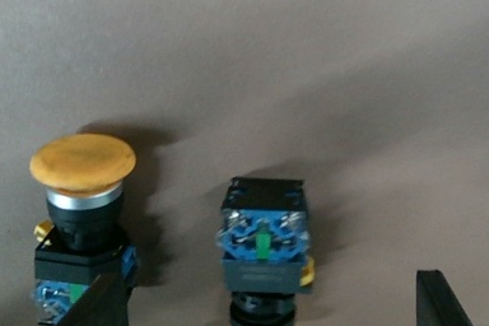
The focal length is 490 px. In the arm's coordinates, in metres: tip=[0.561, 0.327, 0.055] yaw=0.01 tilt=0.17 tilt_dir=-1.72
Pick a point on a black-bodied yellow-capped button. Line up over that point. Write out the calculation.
Black-bodied yellow-capped button: at (262, 283)
Where the gripper would land: (279, 228)
Error right in the picture: about -0.007 m
Error up in the picture: about -0.025 m
Picture right, in the arm's axes = (cos(yaw), sin(yaw)) = (cos(0.01), sin(0.01)) = (1.000, 0.010)
Picture up, in the arm's axes = (-sin(yaw), cos(yaw)) = (-0.010, 1.000)
Move = error right * picture right + error up * picture up = -0.007 * (1.000, 0.010) + (-0.025) * (-0.010, 1.000) = (-0.007, -0.025) m
Goal = tip + move = (0.561, 0.327) + (-0.007, -0.025) = (0.554, 0.302) m
Distance to move = sqrt((-0.007)^2 + (-0.025)^2) = 0.026 m
Lined up already (within 0.02 m)? 0.026 >= 0.02, so no
